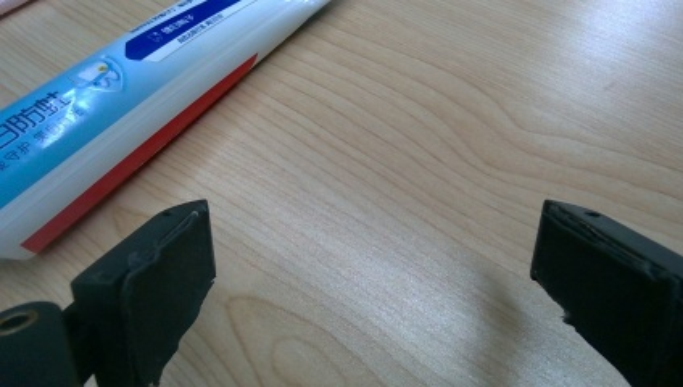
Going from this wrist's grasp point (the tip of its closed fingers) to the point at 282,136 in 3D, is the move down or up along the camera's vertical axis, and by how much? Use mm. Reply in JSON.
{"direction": "up", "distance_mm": 30}

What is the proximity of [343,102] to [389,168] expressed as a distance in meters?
0.039

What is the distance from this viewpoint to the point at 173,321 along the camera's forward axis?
6.8 centimetres

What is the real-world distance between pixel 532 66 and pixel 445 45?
4.1 centimetres

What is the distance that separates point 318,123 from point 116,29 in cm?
12.9

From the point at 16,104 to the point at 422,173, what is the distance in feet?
0.437

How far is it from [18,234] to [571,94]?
0.207 meters

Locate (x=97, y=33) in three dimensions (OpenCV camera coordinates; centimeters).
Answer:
(-12.8, -8.4, 18.3)

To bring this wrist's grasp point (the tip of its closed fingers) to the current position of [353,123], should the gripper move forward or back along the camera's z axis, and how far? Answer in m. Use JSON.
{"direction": "forward", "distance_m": 0.033}

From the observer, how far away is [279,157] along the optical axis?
0.453ft

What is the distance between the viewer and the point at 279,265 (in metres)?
0.116

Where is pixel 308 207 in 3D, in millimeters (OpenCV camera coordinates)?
(-12, 5, 126)

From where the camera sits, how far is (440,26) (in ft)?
0.584

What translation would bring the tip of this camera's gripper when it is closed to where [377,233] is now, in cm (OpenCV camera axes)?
(0.4, 0.7, 0.8)

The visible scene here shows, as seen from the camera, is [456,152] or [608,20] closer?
[456,152]

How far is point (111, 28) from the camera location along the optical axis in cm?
18.5

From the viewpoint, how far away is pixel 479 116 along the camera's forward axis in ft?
0.480

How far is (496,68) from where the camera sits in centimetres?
16.1

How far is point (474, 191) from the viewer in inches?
5.04

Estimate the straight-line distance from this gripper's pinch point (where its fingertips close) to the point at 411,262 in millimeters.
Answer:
22

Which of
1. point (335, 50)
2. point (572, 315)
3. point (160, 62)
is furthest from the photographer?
point (335, 50)

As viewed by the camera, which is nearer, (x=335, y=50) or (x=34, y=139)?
(x=34, y=139)

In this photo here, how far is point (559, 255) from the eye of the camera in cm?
7.9

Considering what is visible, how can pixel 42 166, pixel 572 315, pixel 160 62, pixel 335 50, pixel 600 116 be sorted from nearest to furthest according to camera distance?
pixel 572 315 → pixel 42 166 → pixel 160 62 → pixel 600 116 → pixel 335 50

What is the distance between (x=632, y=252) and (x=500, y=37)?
0.142 metres

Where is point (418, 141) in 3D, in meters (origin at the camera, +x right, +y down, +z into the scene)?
(0.031, -0.021, 0.140)
